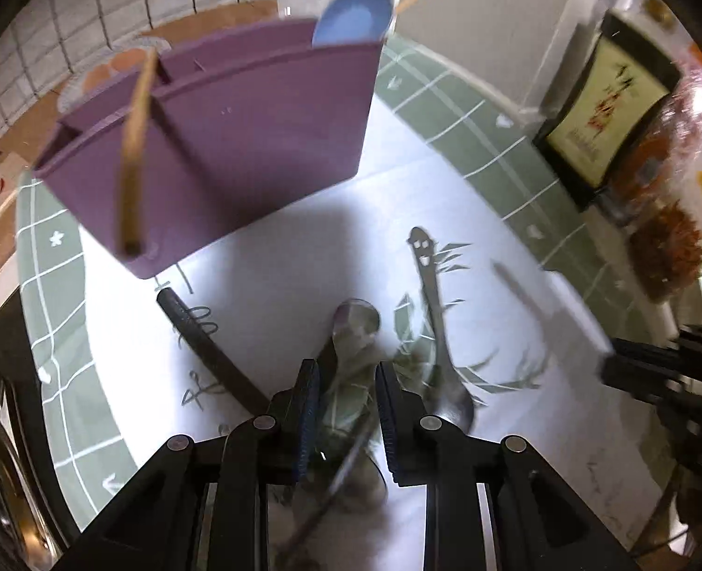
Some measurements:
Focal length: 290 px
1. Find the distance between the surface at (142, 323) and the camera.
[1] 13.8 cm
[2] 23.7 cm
[1]
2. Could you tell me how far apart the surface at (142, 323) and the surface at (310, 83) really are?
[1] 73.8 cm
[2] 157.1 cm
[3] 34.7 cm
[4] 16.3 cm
[4]
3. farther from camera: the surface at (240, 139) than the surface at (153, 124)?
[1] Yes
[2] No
[1]
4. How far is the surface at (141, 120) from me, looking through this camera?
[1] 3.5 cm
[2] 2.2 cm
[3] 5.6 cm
[3]
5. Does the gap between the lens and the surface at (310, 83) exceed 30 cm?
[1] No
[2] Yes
[1]
